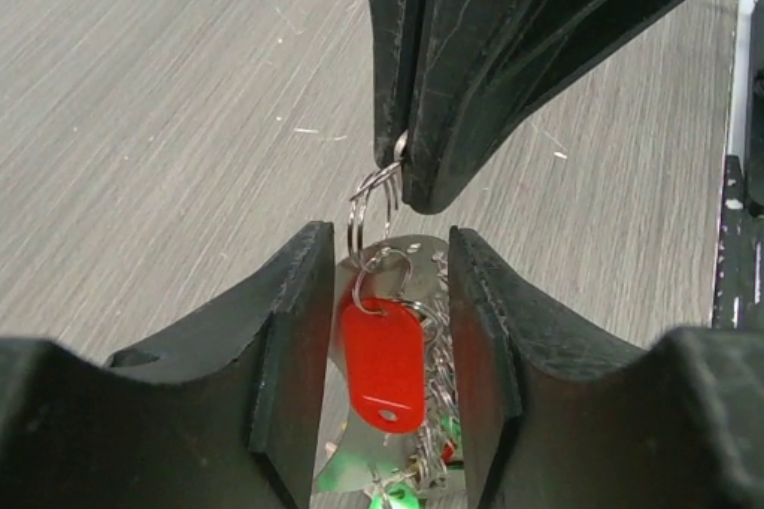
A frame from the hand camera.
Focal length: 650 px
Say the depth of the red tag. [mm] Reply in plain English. That's 166 millimeters.
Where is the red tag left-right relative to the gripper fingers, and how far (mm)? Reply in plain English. 2 millimeters left, more or less.
